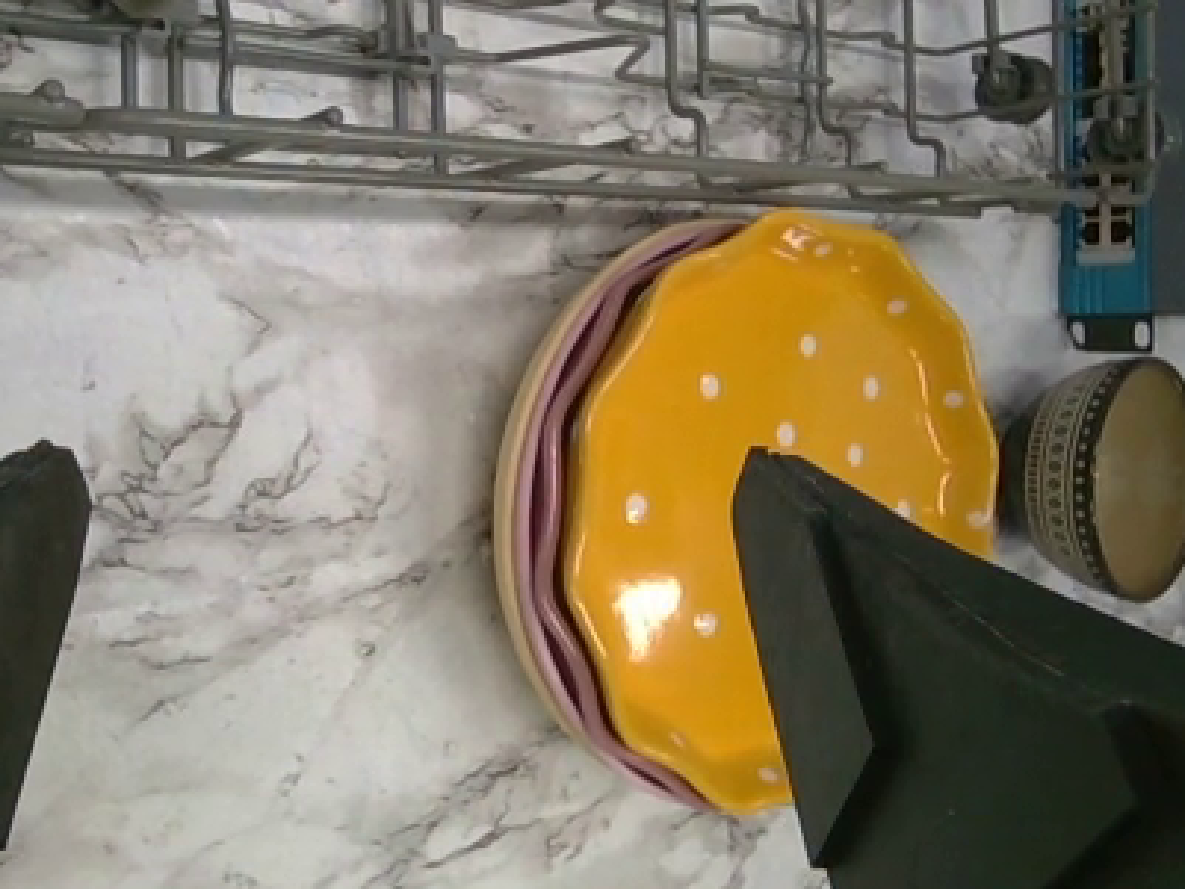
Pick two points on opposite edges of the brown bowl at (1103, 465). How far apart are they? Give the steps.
Actual size ≈ 10.0 cm
Opposite edges: (1103, 364), (1103, 589)
Size in the image = 589 - 364 = 225 px
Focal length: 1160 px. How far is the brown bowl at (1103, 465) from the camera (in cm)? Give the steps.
Distance from the camera = focal length × actual size / size in the image = 1160 × 10.0 / 225 = 51.6 cm
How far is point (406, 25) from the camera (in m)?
0.358
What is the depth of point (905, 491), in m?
0.425
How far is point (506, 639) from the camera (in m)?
0.388
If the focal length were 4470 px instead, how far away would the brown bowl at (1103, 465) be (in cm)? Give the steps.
Distance from the camera = focal length × actual size / size in the image = 4470 × 10.0 / 225 = 198.7 cm
